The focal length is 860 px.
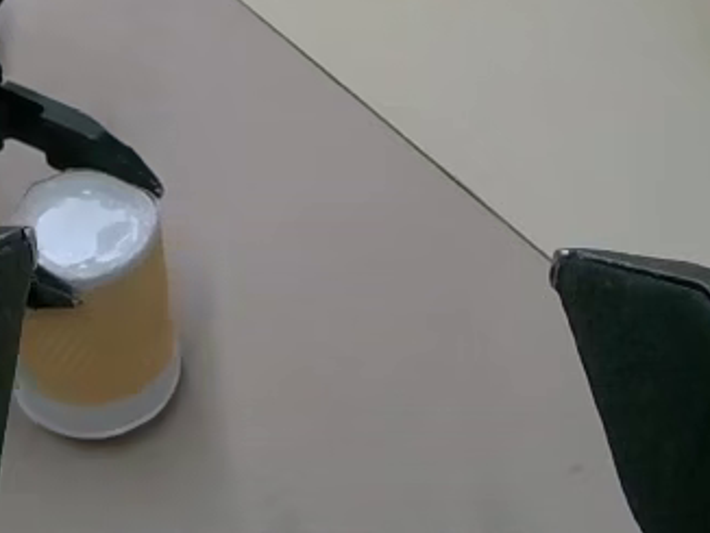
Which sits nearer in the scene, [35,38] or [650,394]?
[650,394]

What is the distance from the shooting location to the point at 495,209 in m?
0.45

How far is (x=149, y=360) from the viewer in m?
0.32

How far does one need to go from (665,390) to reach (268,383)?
0.29 meters

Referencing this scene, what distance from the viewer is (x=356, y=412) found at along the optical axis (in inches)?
14.35

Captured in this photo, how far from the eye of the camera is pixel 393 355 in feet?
1.26

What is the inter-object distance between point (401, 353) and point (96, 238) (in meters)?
0.15

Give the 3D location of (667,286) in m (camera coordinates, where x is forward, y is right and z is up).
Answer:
(0.085, 0.029, -0.002)

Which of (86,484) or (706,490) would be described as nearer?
(706,490)

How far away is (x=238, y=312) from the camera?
1.252 ft

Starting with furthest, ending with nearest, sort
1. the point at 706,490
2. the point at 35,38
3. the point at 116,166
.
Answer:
the point at 35,38 → the point at 116,166 → the point at 706,490

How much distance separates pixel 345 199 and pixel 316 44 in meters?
0.12

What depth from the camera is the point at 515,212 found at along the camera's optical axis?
45.0cm

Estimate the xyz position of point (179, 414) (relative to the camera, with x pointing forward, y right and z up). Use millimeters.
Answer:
(347, -71, -59)

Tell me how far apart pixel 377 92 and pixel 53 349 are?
26.0 cm

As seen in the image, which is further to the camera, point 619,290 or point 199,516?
point 199,516

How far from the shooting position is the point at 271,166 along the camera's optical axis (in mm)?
440

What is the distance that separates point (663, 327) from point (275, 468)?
273 mm

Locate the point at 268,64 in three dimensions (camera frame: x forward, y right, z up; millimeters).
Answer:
(489, -49, 117)

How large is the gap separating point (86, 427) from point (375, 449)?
11.5 centimetres

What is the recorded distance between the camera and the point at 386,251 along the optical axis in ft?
1.38

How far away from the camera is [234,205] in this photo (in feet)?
1.37

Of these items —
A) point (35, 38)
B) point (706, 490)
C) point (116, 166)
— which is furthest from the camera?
point (35, 38)
